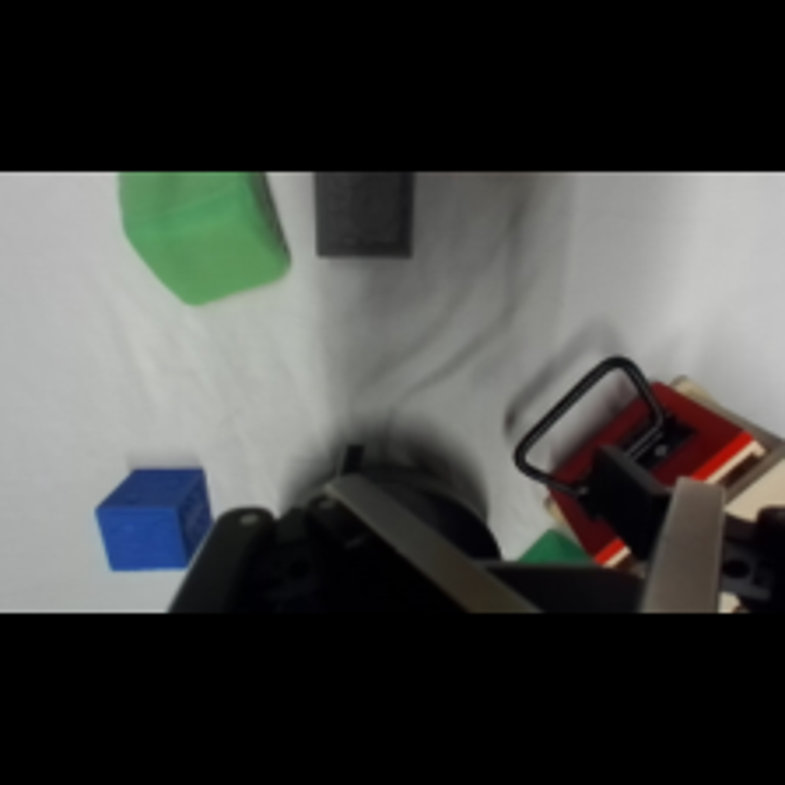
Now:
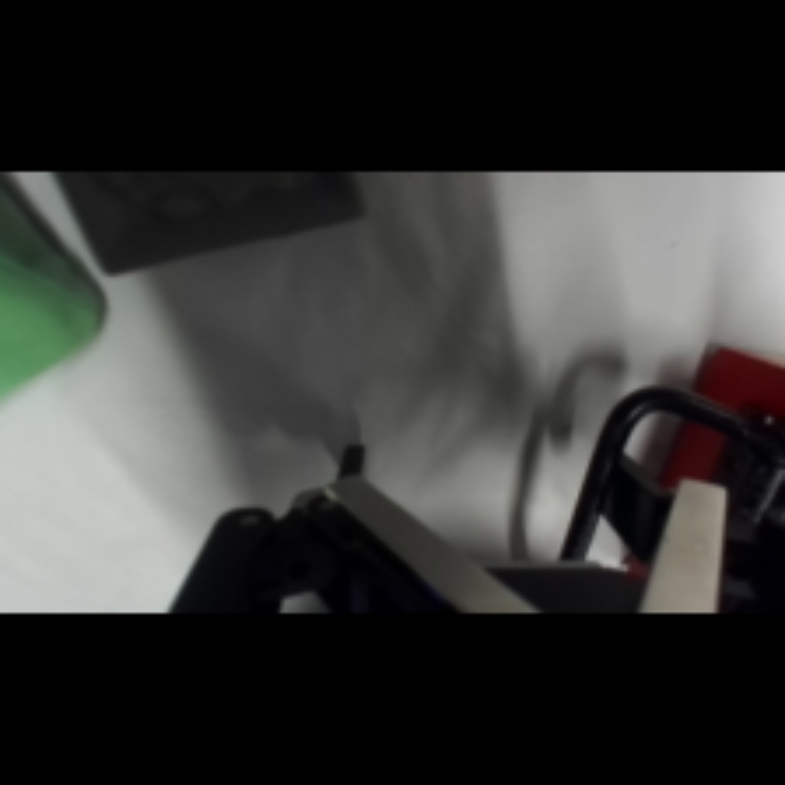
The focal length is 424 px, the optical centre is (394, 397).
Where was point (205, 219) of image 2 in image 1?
[351, 247]
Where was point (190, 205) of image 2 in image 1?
[348, 242]
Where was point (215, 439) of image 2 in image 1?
[312, 339]
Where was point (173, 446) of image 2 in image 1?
[292, 337]
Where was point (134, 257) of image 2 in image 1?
[325, 254]
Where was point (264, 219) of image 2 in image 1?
[370, 252]
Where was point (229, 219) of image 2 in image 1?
[359, 249]
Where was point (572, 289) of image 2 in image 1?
[501, 313]
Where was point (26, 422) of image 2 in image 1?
[236, 307]
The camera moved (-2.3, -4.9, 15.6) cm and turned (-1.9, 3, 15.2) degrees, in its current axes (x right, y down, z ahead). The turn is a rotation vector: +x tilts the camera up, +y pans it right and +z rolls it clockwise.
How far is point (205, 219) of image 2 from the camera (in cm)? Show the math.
In image 1: (351, 247)
Lens distortion: small
Corrected for the turn = (351, 247) rotated by (1.9, -3, -15.2) degrees = (287, 250)
Shift in x = 287 - 205 = 82 px
Pixels from centre = 287 - 394 = -107 px
Depth = (focal length * move right - pixels from centre * move ahead) / shift = (424 * (-2.3) - (-107) * 15.6) / 82 = (-975.2 - (-1669.2)) / 82 = 694 / 82 = 8.5 cm
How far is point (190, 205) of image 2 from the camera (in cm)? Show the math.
In image 1: (348, 242)
Lens distortion: small
Corrected for the turn = (348, 242) rotated by (1.9, -3, -15.2) degrees = (283, 245)
Shift in x = 283 - 190 = 93 px
Pixels from centre = 283 - 394 = -111 px
Depth = (focal length * move right - pixels from centre * move ahead) / shift = (424 * (-2.3) - (-111) * 15.6) / 93 = (-975.2 - (-1731.6)) / 93 = 756.4 / 93 = 8.1 cm
